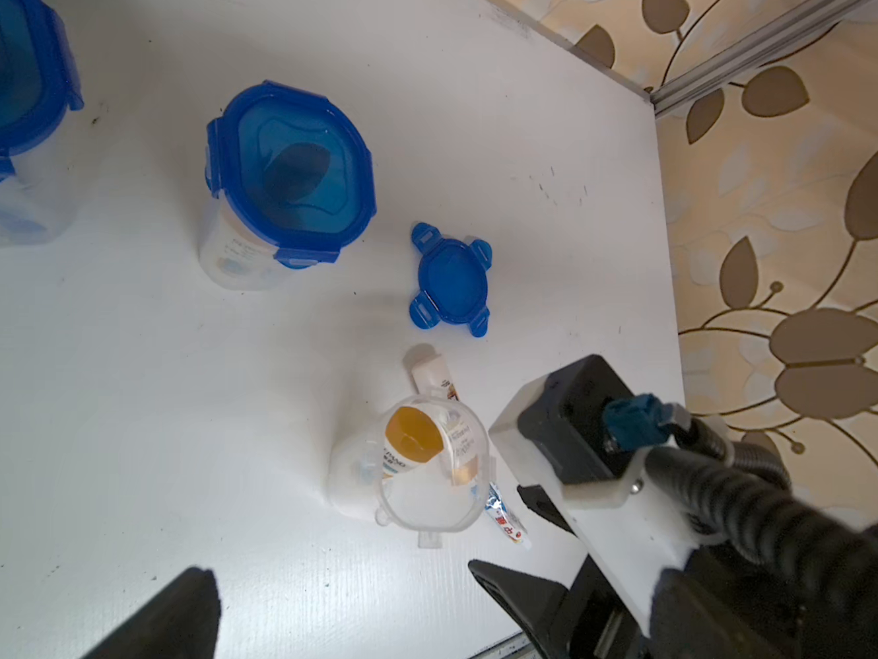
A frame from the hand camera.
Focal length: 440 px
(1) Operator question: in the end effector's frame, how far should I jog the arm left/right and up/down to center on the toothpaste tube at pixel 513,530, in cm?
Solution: 8.5 centimeters right and 29.4 centimeters down
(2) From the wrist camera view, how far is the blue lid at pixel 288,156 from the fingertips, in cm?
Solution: 21.6 centimeters
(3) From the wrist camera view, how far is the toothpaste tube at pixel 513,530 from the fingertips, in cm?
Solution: 41.0 centimeters
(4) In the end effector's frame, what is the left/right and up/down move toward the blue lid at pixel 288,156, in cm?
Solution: 7.8 centimeters left and 6.4 centimeters up
